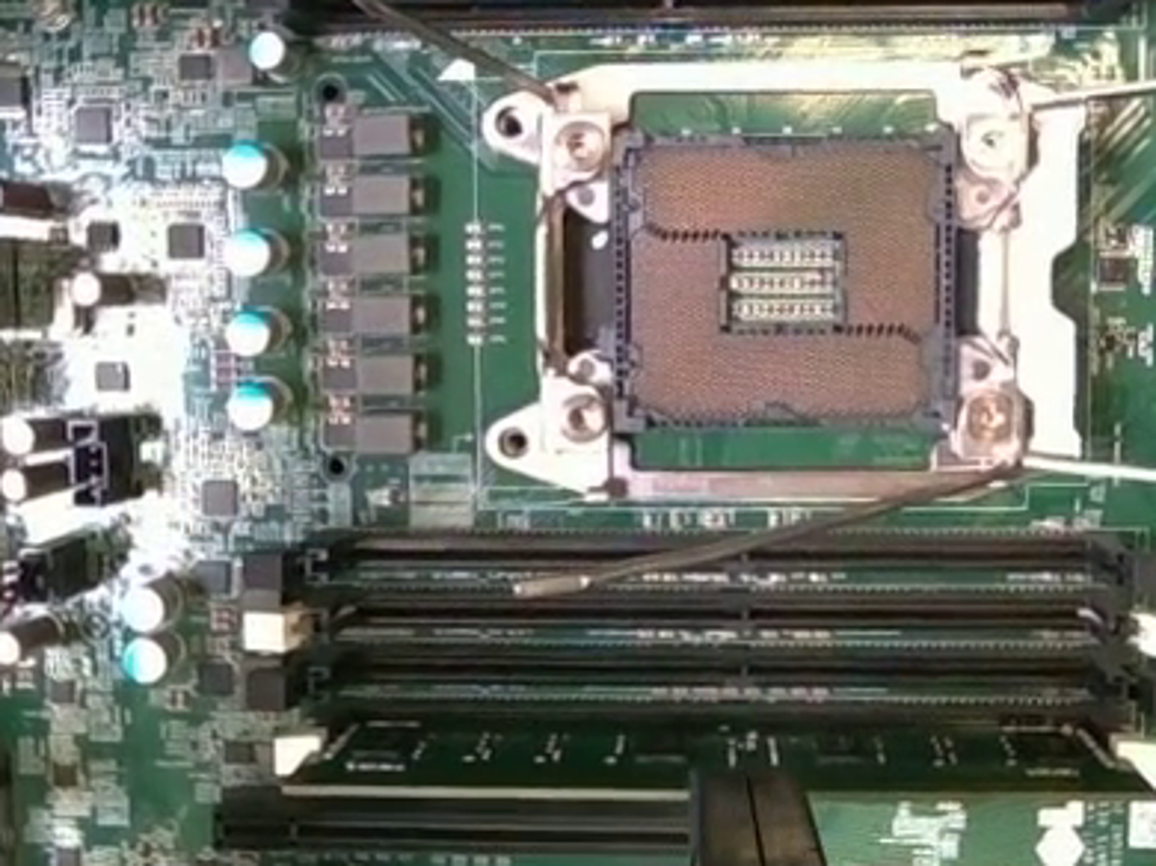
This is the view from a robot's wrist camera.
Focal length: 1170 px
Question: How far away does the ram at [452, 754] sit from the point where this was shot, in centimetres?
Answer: 19.4 centimetres.

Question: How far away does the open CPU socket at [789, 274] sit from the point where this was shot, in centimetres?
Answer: 20.5 centimetres.

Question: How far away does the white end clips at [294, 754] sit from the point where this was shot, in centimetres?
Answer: 19.5 centimetres.

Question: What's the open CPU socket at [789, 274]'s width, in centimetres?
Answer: 8.7 centimetres.

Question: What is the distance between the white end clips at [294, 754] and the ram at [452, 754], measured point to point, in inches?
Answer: 1.0 inches.

